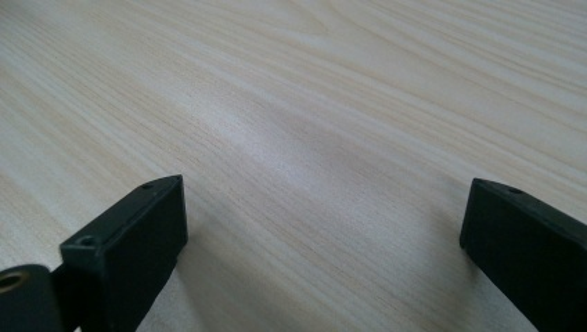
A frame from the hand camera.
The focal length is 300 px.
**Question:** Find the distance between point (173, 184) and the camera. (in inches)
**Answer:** 2.8 inches

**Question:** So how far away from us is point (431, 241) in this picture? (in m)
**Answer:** 0.099 metres

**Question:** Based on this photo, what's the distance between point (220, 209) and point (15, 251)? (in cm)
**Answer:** 6.7 centimetres

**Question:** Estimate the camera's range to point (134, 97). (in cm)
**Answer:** 12.7 centimetres

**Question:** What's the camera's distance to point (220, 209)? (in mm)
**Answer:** 104 millimetres

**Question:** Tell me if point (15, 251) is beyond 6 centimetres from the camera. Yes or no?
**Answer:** yes

